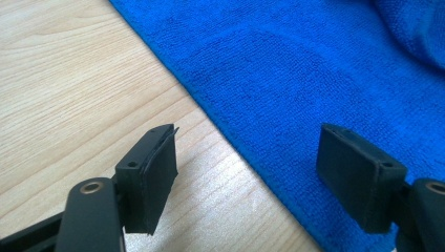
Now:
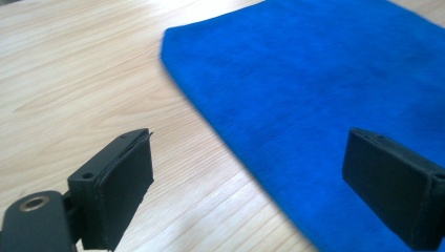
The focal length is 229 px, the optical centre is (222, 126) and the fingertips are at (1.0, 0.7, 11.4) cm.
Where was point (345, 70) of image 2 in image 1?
out of view
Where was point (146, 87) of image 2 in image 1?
[73, 6]
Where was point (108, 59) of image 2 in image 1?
out of view
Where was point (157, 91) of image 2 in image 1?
[87, 10]
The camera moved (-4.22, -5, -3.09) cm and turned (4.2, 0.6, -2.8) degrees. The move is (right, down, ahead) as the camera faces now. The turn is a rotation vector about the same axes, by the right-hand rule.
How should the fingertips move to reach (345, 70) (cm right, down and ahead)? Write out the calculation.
Same point in image 1: out of view, so can't triangulate
Depth ≈ 22.8 cm
Right of the camera ≈ 12.4 cm
Down from the camera ≈ -5.6 cm
Offset = (right, down, depth) − fingertips = (12.4, -5.6, 22.8) − (1.0, 0.7, 11.4) = (11.4, -6.3, 11.4) cm
Is that point where the fingertips would close? no
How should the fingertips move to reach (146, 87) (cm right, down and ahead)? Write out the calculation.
Same point in image 1: (73, 6)
Lens distortion: small
With the camera's turn undone = (73, 6) rotated by (-4.2, -0.6, 2.8) degrees = (80, 19)
Shift in y = 19 − 87 = -68 px
Pixels from centre = 19 − 126 = -107 px
Depth = (focal length × move down − pixels from centre × move ahead) ÷ shift = (229 × (-5) − (-107) × (-3.09)) ÷ (-68) = (-1145 − 330.63) ÷ (-68) = -1475.63 ÷ (-68) = 21.7 cm
Right of the camera ≈ -7.3 cm
Down from the camera ≈ -3.6 cm
Offset = (right, down, depth) − fingertips = (-7.3, -3.6, 21.7) − (1.0, 0.7, 11.4) = (-8.3, -4.3, 10.3) cm
Is that point where the fingertips would close? no
